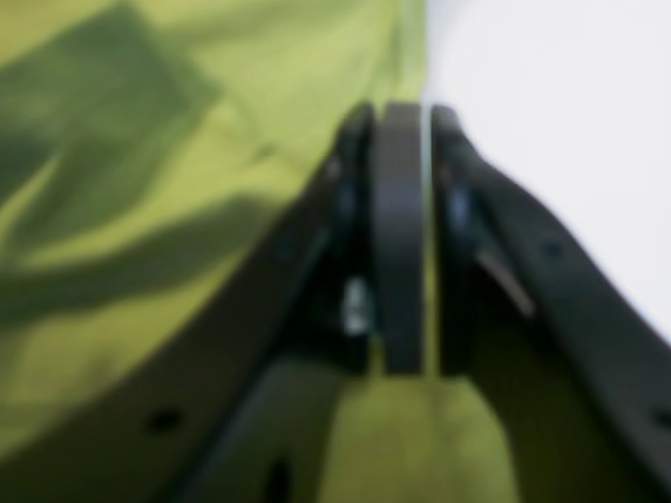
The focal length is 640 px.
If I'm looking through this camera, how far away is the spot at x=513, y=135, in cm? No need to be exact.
The spot at x=513, y=135 sits about 18 cm away.
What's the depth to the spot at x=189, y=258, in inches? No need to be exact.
About 7 in.
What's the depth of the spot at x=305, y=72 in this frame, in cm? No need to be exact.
That's 18 cm.
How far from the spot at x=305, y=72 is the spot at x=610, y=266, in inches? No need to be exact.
Close to 4 in.
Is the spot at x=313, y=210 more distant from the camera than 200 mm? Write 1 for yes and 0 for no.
0
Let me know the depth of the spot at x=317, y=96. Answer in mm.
The camera is 176 mm from the spot at x=317, y=96.
